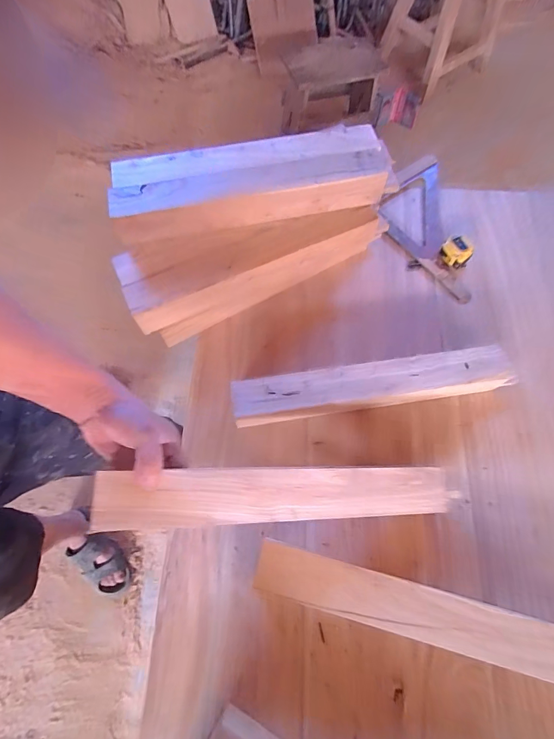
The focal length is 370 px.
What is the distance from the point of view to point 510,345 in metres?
0.640

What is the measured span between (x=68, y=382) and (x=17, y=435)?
156 millimetres

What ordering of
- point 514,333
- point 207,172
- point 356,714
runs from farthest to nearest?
1. point 514,333
2. point 207,172
3. point 356,714

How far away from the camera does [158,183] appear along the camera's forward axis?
577mm

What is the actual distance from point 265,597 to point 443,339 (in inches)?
20.06

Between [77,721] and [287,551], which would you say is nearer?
[287,551]

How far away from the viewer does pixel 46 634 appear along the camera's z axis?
0.993m

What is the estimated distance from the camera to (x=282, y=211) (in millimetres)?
613

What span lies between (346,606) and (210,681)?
8.00 inches

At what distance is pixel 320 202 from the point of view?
61.0 centimetres

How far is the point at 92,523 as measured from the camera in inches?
14.48

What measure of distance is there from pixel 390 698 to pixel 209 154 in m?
0.822

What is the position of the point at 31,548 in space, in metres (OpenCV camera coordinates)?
(-0.474, 0.347, 0.716)

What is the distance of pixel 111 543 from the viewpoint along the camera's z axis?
1069 millimetres

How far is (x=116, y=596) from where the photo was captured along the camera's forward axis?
3.367 feet

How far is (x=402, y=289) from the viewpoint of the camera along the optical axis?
0.718m

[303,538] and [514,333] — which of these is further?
[514,333]

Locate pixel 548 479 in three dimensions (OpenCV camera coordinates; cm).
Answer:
(41.0, 16.5, 55.9)

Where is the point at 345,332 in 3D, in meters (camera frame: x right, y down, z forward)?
(0.127, -0.068, 0.684)

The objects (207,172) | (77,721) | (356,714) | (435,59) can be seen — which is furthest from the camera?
(435,59)

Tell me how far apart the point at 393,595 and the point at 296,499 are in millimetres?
176

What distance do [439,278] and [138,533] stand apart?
1039 millimetres

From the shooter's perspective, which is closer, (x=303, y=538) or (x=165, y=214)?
(x=303, y=538)
